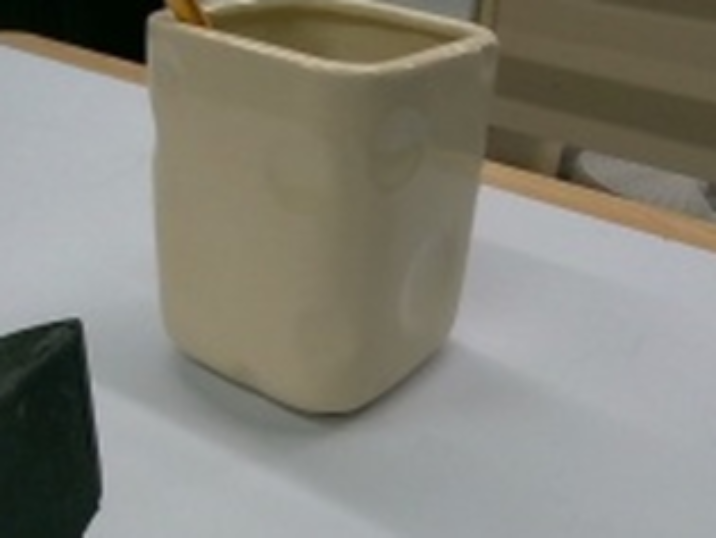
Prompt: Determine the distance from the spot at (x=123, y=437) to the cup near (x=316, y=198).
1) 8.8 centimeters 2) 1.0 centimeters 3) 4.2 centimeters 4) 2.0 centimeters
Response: 1) 8.8 centimeters

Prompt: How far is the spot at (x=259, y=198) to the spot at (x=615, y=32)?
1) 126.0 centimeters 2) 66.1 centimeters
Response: 1) 126.0 centimeters

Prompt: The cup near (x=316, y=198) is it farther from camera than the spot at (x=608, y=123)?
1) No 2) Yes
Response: 1) No

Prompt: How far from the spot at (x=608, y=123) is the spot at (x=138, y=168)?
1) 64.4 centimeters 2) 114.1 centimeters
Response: 2) 114.1 centimeters

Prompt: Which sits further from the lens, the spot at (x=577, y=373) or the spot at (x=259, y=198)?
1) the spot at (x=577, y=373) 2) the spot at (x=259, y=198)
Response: 1) the spot at (x=577, y=373)

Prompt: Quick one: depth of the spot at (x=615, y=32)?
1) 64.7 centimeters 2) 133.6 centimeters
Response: 2) 133.6 centimeters

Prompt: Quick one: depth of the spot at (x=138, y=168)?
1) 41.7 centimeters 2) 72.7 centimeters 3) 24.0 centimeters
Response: 1) 41.7 centimeters

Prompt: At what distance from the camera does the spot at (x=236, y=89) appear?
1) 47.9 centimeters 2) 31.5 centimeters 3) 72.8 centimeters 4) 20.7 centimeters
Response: 4) 20.7 centimeters

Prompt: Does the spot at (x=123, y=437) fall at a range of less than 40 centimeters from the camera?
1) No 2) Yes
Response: 2) Yes

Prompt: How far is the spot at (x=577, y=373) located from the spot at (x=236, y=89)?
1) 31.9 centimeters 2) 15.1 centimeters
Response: 2) 15.1 centimeters

